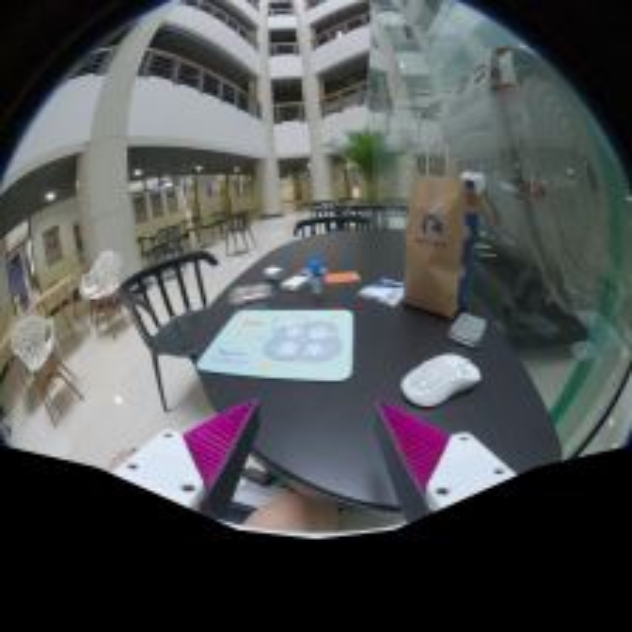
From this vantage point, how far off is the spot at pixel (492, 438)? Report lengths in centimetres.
20.8 centimetres
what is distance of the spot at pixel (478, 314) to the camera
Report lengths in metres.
0.465 metres
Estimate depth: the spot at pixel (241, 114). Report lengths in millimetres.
4670 millimetres
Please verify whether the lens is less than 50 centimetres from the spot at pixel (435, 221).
Yes
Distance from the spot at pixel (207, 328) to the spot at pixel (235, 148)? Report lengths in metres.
6.335 metres
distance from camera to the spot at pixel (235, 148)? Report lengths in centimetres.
489.1 centimetres
